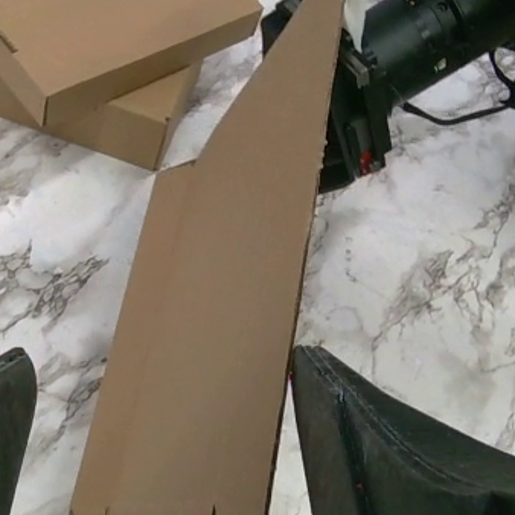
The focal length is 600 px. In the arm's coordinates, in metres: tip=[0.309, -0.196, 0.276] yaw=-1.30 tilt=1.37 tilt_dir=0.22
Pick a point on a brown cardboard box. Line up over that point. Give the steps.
Brown cardboard box: pixel (133, 128)
Where the gripper would land: (83, 504)
Error right in the image ≈ 0.013 m
Error up in the image ≈ 0.263 m
Image right, in the arm's axes = (cos(yaw), sin(yaw)) = (cos(-1.30), sin(-1.30)) = (0.267, -0.964)
Image up, in the arm's axes = (-sin(yaw), cos(yaw)) = (0.964, 0.267)
Move = error right × image right + error up × image up = 0.013 × (0.267, -0.964) + 0.263 × (0.964, 0.267) = (0.257, 0.058) m
Target = tip + move = (0.309, -0.196) + (0.257, 0.058) = (0.566, -0.138) m
Distance to move = √(0.257² + 0.058²) = 0.263 m
Lined up to begin with (within 0.02 m)? 0.263 ≥ 0.02, so no
